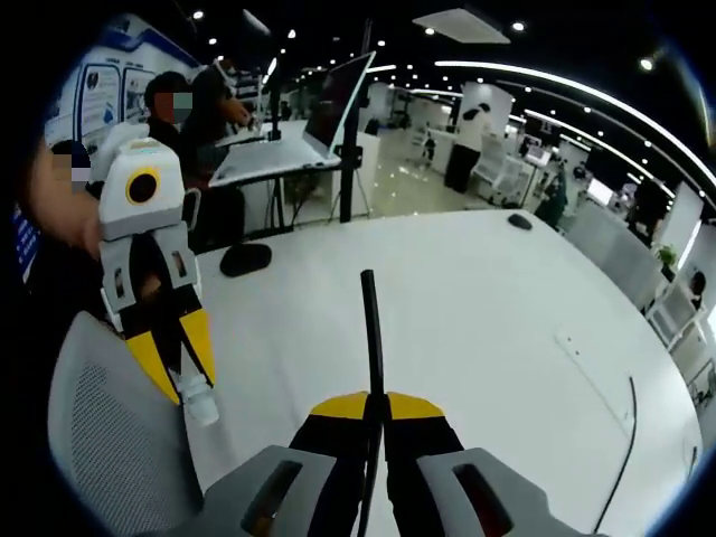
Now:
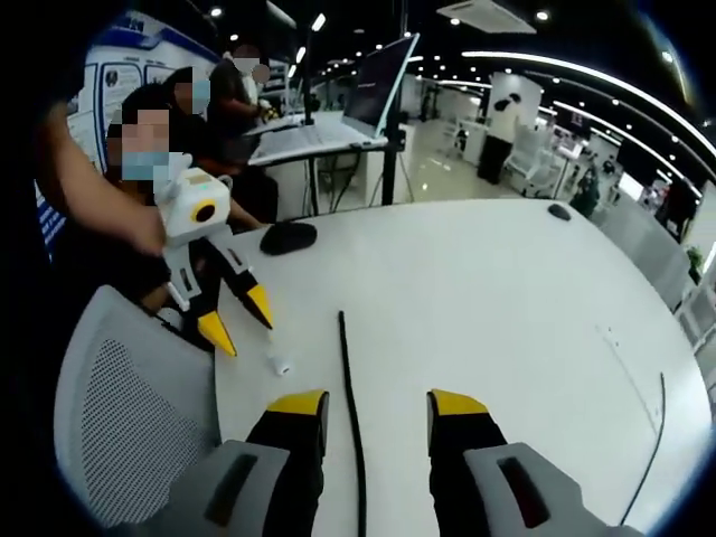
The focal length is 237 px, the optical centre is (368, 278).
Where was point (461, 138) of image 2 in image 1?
[429, 147]
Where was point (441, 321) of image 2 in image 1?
[388, 340]
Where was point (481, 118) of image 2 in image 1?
[451, 126]
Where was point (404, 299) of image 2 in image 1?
[352, 319]
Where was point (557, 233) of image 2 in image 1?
[518, 243]
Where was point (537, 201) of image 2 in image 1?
[499, 212]
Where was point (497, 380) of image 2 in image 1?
[444, 396]
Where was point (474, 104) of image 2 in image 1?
[445, 113]
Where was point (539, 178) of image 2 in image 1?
[506, 186]
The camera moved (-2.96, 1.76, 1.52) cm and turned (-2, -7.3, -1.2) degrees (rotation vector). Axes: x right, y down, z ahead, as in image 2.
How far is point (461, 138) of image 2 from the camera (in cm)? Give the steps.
Match in image 1: (429, 147)
Lens distortion: too large to triangulate
Depth by eye ≈ 349.3 cm
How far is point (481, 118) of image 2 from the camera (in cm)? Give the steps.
Match in image 1: (451, 126)
Lens distortion: too large to triangulate
Depth by eye ≈ 389.1 cm
